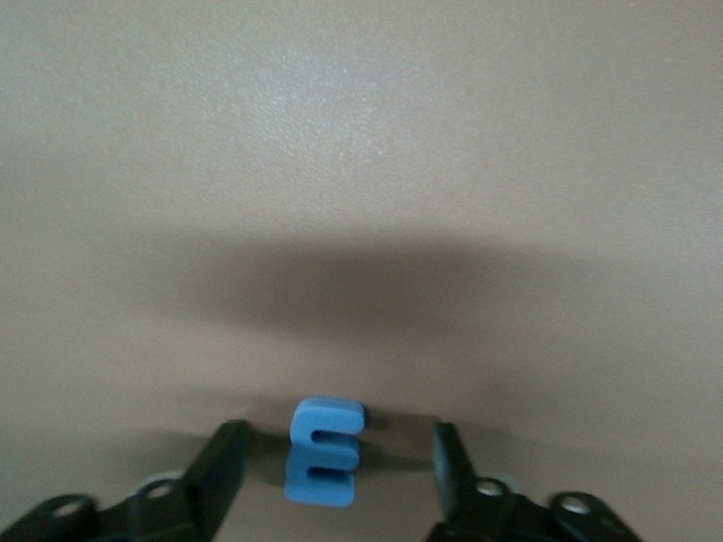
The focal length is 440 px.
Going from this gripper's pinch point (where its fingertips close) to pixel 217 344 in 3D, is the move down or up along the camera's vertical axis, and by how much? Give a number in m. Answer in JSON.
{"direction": "up", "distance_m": 0.039}

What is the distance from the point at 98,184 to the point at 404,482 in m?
0.144

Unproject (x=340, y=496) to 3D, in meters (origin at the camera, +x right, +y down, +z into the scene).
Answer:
(-0.008, 0.076, 0.151)

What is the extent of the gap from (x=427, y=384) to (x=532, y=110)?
9.5cm

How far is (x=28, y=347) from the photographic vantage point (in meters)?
0.147

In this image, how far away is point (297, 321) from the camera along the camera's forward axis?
5.74 inches

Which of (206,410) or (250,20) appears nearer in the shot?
(250,20)

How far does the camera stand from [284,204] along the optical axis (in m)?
0.139

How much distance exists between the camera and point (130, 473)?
0.507 ft

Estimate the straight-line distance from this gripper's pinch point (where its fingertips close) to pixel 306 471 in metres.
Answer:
0.018

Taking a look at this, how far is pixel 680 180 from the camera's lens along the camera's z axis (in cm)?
13.9

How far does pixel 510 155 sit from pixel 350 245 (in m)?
0.058

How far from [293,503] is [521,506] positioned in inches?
3.33

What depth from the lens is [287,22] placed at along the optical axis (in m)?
0.130

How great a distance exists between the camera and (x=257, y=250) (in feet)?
0.465

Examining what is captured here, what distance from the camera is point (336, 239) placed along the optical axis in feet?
0.464

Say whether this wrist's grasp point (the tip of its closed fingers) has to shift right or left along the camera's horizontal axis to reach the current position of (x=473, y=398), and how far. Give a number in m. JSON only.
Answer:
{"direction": "right", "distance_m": 0.048}

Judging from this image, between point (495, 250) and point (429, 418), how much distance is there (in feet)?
0.204

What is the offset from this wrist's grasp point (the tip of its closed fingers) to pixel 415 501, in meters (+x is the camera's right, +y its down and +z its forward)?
(0.029, 0.020, -0.006)

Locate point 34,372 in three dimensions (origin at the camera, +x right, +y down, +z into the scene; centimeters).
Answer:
(-11.3, 3.3, 14.8)

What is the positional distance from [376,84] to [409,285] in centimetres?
6.4

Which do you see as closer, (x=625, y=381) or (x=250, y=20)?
(x=250, y=20)

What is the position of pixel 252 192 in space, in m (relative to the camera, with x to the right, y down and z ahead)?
(-0.036, -0.026, 0.139)

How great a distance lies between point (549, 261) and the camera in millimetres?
143

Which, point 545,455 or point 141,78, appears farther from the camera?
point 545,455
